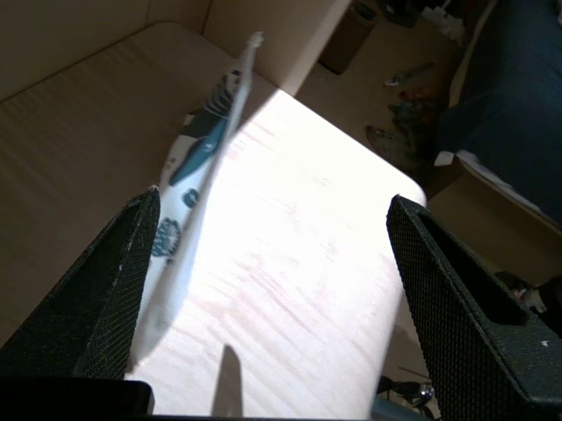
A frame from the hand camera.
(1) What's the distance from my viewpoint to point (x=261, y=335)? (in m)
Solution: Around 0.254 m.
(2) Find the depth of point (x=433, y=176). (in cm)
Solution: The depth is 161.4 cm.
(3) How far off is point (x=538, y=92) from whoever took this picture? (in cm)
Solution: Somewhere near 117.3 cm.
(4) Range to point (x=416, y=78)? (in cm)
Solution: I'd estimate 220.4 cm.
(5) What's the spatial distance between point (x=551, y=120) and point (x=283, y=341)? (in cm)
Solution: My estimate is 123.1 cm.
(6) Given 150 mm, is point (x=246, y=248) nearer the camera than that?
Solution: no
